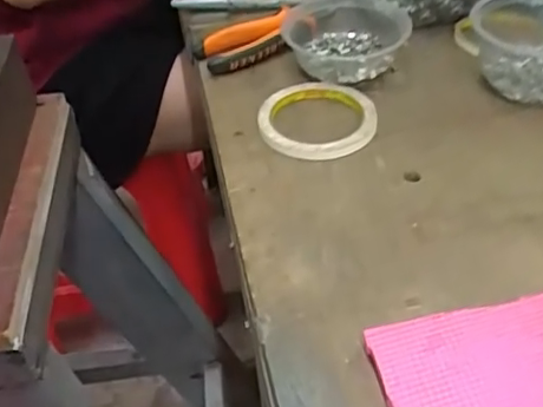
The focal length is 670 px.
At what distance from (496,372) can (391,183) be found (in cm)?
17.5

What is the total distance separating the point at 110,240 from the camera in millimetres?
797

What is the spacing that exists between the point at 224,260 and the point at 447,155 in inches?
34.05

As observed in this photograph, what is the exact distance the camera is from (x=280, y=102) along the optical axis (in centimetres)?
57.4

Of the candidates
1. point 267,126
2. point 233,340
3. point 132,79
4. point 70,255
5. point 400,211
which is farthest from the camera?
point 233,340

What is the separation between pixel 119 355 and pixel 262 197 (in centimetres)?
62.0

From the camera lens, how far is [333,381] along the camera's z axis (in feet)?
1.251

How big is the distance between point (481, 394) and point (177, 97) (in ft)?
1.993

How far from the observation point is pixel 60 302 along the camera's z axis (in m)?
1.165

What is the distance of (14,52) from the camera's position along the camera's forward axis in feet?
2.002

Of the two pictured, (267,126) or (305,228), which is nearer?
(305,228)

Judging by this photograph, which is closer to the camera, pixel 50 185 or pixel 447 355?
pixel 447 355

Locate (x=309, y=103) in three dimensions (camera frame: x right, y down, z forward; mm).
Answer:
(33, -87, 576)

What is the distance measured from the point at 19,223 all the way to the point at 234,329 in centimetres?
71.3

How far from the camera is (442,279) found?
0.427 meters

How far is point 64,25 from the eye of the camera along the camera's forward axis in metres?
0.904

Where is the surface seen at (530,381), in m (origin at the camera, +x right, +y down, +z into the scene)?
(0.139, 0.095, 0.358)

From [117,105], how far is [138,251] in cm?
21.6

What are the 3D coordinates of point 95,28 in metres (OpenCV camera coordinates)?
(-0.249, -0.247, 0.940)

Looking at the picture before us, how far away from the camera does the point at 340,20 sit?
650 mm

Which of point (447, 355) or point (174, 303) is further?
point (174, 303)

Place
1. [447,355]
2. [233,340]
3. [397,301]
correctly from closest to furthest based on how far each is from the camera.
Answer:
[447,355], [397,301], [233,340]

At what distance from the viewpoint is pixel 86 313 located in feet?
3.899
